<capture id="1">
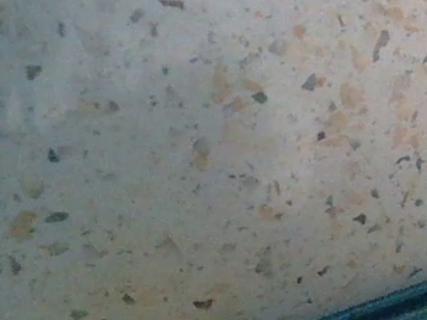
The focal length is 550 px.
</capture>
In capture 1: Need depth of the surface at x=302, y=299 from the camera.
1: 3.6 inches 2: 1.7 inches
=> 1
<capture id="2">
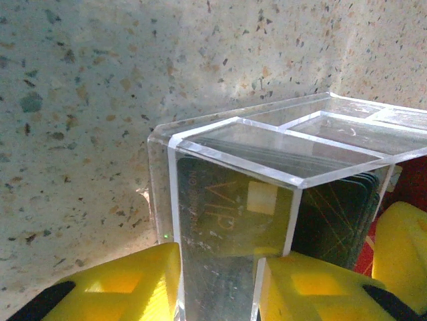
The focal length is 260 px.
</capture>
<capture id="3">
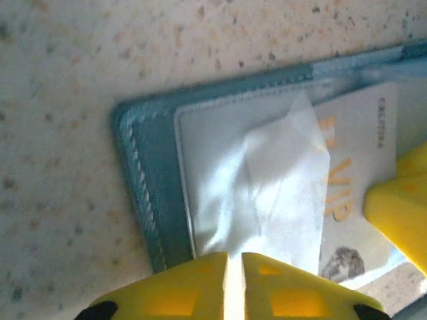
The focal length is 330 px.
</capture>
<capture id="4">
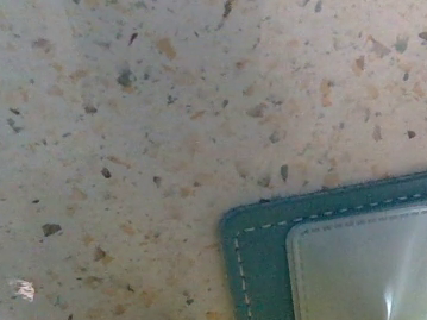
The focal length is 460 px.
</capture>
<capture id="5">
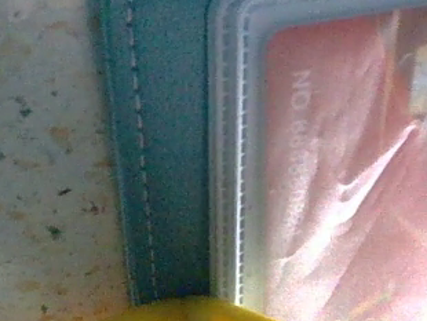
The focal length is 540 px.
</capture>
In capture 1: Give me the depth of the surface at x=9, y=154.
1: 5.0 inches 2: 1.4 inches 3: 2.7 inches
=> 3
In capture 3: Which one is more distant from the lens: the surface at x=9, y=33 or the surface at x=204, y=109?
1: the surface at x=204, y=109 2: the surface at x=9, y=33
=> 1
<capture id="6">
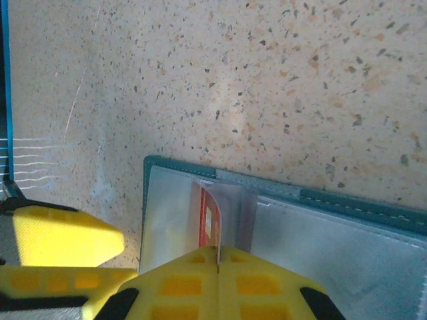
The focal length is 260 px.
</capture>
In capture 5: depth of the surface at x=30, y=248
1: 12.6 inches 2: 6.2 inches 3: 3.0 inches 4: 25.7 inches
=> 3
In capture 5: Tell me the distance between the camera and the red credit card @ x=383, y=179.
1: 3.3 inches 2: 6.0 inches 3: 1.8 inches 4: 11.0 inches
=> 1
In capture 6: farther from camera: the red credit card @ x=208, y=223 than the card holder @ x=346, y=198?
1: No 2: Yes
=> 2
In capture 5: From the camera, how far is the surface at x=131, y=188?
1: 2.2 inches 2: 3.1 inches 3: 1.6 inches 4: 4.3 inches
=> 2
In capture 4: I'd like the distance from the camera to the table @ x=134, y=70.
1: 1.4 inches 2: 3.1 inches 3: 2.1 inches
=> 2
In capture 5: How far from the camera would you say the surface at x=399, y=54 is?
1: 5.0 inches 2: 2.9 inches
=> 2
